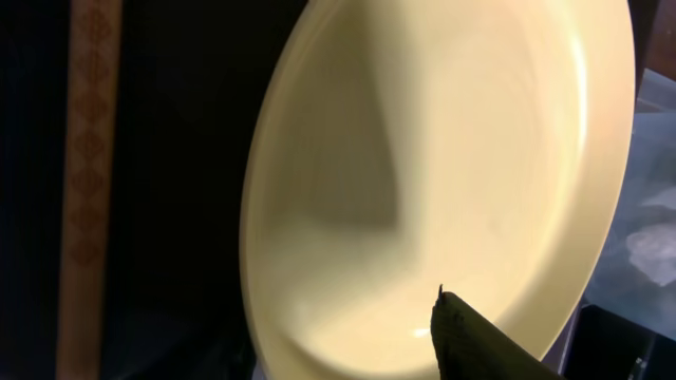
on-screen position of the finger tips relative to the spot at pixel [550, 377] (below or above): Above
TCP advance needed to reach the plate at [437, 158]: 4.5 cm
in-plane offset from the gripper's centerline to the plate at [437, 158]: Right: 3.6 cm, then up: 2.8 cm
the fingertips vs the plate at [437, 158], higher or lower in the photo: Lower
